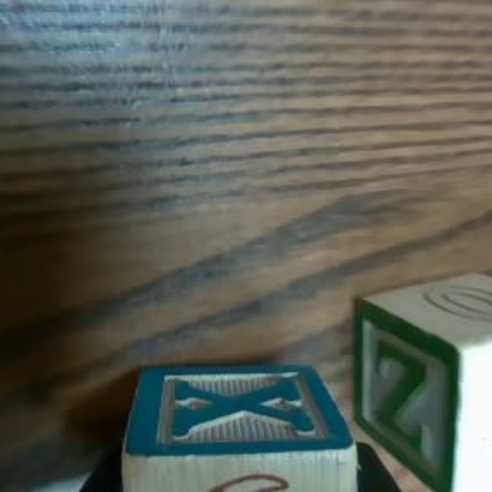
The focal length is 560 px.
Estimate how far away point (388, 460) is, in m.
0.125
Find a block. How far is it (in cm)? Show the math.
Location: (239, 450)
Opposite edges: (122, 477), (355, 477)
Apparent size = 355 − 122 = 233 px
Real size ≈ 3.2 cm
Depth = focal length × real size / apparent size = 560 × 3.2 / 233 = 7.7 cm
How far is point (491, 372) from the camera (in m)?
0.089
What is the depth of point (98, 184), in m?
0.089
